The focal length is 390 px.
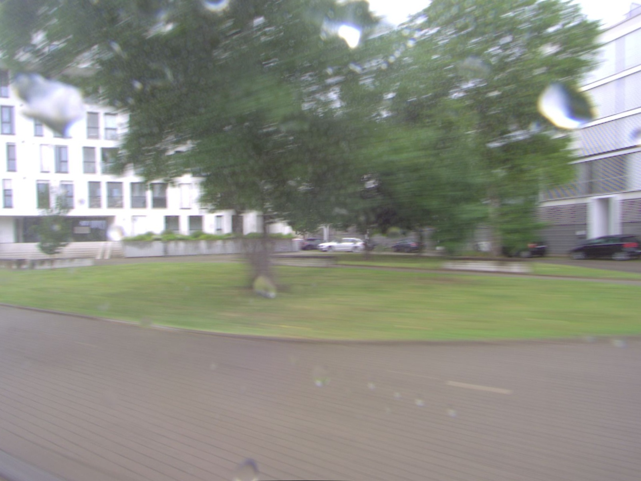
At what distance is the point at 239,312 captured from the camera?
284 inches

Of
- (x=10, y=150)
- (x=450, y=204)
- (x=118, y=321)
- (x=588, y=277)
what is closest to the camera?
(x=118, y=321)

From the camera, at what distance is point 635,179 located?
26873 millimetres

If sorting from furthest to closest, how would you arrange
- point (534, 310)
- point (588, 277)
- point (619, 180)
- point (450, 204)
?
point (619, 180) > point (588, 277) > point (450, 204) > point (534, 310)

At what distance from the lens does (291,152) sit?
293 inches

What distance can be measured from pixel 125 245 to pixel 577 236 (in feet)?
117

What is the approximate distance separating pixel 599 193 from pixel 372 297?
1099 inches

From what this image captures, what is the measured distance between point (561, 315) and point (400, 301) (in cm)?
284

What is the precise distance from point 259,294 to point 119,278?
6.51 metres

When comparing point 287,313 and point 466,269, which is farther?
point 466,269

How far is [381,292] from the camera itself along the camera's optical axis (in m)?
9.87

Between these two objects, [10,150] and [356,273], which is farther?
[10,150]

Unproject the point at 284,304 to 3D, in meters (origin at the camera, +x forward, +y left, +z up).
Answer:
(8.01, 0.75, -1.26)

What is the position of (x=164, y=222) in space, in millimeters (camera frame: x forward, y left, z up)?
(35894, 14502, 1632)

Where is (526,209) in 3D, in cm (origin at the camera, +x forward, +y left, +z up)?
(1636, -830, 121)

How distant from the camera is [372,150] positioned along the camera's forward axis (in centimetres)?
673

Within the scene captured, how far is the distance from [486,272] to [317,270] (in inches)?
247

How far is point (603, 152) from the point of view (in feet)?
99.4

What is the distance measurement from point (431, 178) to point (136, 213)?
31.2m

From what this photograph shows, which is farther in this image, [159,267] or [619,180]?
[619,180]

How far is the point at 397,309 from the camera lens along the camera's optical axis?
290 inches

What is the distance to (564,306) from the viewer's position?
746 cm

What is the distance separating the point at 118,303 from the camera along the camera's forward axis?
8.33 metres
